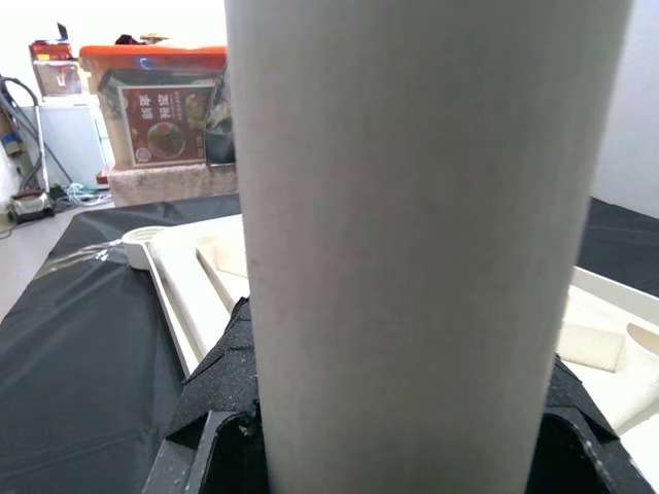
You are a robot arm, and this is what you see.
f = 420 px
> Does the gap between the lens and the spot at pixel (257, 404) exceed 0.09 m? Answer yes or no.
no
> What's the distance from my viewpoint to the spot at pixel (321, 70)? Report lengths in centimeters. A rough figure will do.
about 5 cm
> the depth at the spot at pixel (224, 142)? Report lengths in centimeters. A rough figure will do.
about 99 cm
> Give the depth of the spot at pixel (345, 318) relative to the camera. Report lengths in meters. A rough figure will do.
about 0.05 m
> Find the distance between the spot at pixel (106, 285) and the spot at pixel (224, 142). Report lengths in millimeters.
about 616 mm
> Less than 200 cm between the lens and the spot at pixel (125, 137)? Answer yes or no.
yes
